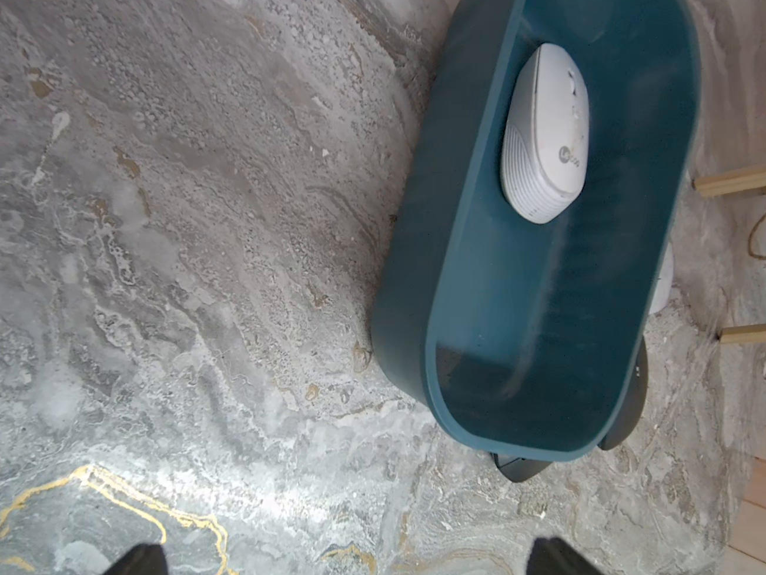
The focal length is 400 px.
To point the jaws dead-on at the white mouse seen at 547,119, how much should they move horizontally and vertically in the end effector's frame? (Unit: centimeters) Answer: right by 11.1 / up by 8.6
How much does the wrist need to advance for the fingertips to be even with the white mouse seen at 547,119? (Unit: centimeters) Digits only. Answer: 18.2
